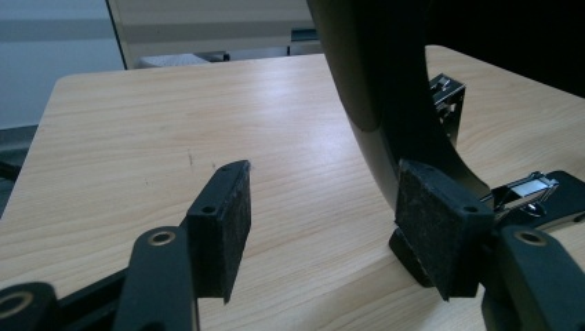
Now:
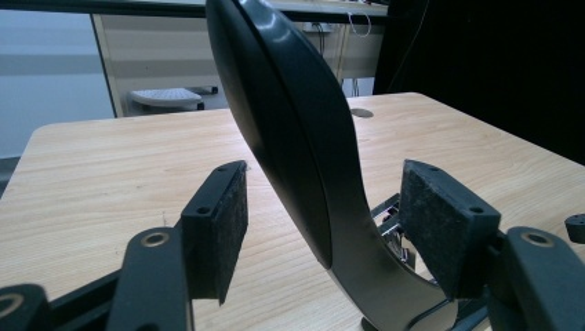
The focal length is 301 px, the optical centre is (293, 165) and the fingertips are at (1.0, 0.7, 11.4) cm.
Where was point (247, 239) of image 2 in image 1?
[272, 172]
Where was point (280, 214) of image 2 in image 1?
[304, 151]
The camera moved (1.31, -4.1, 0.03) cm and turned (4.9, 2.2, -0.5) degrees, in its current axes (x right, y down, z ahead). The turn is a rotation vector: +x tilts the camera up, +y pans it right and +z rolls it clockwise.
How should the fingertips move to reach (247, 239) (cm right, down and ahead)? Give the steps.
In image 1: (272, 172)
Lens distortion: small
Corrected for the turn = (272, 172) rotated by (-4.9, -2.2, 0.5) degrees = (260, 198)
Shift in y = 198 - 239 = -41 px
Pixels from centre = 198 - 165 = 33 px
Depth = (focal length * move down - pixels from centre * move ahead) / shift = (301 * (-4.1) - 33 * 0.03) / (-41) = (-1234.1 - 0.99) / (-41) = -1235.09 / (-41) = 30.1 cm
Right of the camera = (x - centre x) * depth / focal length = (247 - 293) * 30.1 / 301 = -4.6 cm
Down from the camera = (y - centre y) * depth / focal length = (239 - 165) * 30.1 / 301 = 7.4 cm
From the fingertips = (right, down, depth) - fingertips = (-4.6, 7.4, 30.1) - (1.0, 0.7, 11.4) = (-5.6, 6.7, 18.7) cm
Between the fingers? no
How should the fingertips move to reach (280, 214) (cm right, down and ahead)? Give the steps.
In image 1: (304, 151)
Lens distortion: small
Corrected for the turn = (304, 151) rotated by (-4.9, -2.2, 0.5) degrees = (292, 177)
Shift in y = 177 - 214 = -37 px
Pixels from centre = 177 - 165 = 12 px
Depth = (focal length * move down - pixels from centre * move ahead) / shift = (301 * (-4.1) - 12 * 0.03) / (-37) = (-1234.1 - 0.36) / (-37) = -1234.46 / (-37) = 33.4 cm
Right of the camera = (x - centre x) * depth / focal length = (280 - 293) * 33.4 / 301 = -1.4 cm
Down from the camera = (y - centre y) * depth / focal length = (214 - 165) * 33.4 / 301 = 5.4 cm
From the fingertips = (right, down, depth) - fingertips = (-1.4, 5.4, 33.4) - (1.0, 0.7, 11.4) = (-2.4, 4.7, 22.0) cm
Between the fingers? no
